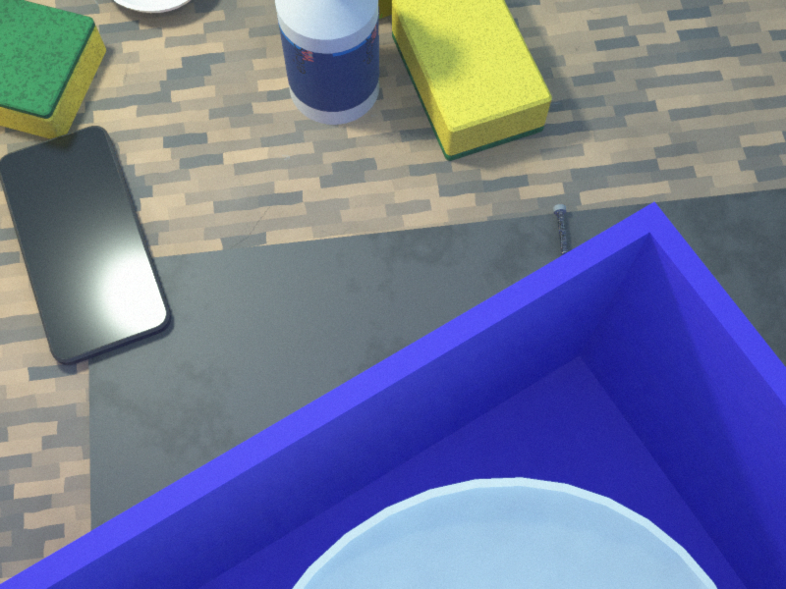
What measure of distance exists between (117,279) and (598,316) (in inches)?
10.91

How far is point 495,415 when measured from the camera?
22.33 inches

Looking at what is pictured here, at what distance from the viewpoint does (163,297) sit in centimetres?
58.8

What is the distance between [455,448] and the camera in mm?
560

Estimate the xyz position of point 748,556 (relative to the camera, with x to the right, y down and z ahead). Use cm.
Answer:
(17.9, 13.2, 50.9)

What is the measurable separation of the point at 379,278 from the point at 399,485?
124 mm

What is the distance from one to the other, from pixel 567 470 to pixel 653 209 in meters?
0.18

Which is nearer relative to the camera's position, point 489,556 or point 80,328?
point 489,556

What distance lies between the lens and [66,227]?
60.3 cm

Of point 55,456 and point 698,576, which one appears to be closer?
point 698,576

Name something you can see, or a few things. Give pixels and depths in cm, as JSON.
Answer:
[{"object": "phone", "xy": [83, 245], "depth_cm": 59.9}]

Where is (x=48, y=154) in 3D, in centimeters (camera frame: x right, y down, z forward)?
(-21.1, -8.6, 62.1)

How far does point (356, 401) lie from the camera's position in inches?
15.65

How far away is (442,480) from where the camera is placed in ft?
1.82

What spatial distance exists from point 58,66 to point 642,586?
451 millimetres

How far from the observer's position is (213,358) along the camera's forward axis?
1.909 ft

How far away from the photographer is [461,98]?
1.985 feet

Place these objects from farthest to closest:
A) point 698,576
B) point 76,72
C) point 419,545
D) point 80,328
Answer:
point 76,72
point 80,328
point 419,545
point 698,576
